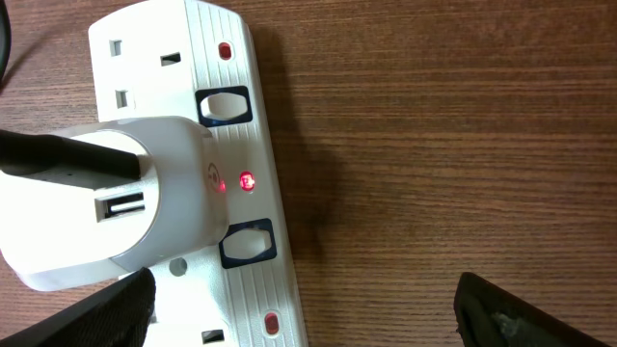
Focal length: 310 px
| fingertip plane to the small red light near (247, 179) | 37 millimeters |
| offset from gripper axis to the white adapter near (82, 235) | 62 millimeters left, 19 millimeters up |
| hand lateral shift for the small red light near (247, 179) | 23 millimeters left |
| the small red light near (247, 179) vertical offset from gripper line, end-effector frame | 18 millimeters up |
